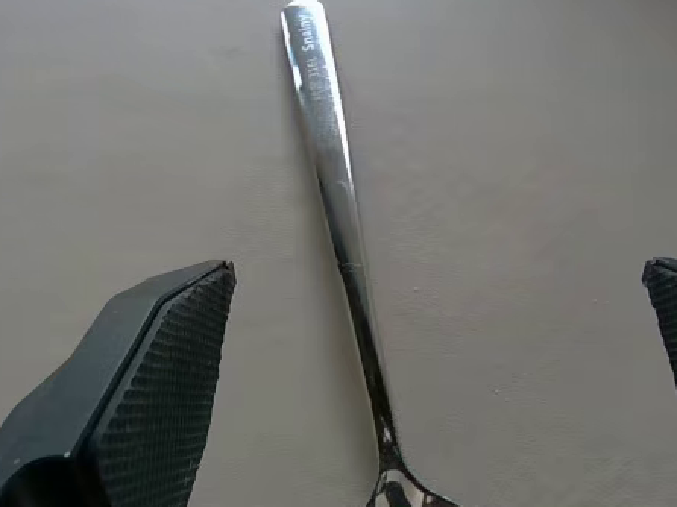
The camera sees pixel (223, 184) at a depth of 15.0 centimeters.
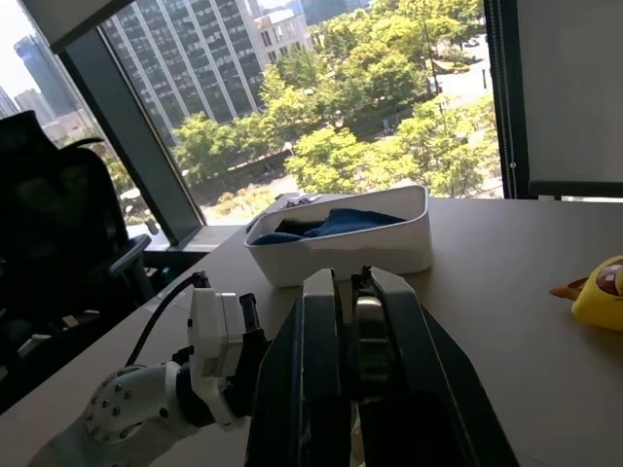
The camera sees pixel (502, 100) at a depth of 64.2 centimeters.
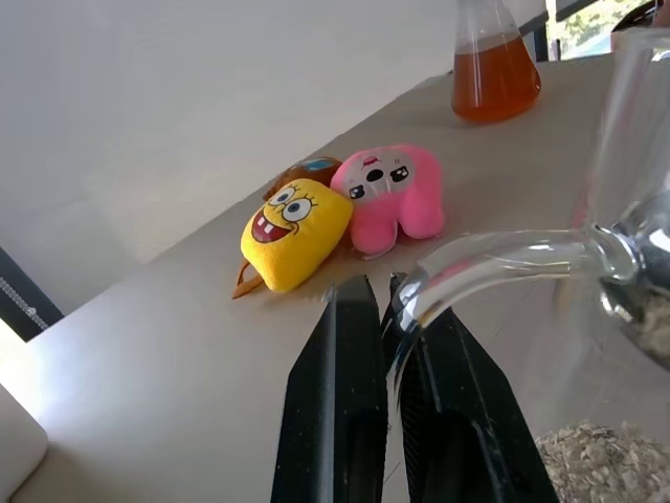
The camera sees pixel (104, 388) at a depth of 31.7 centimeters.
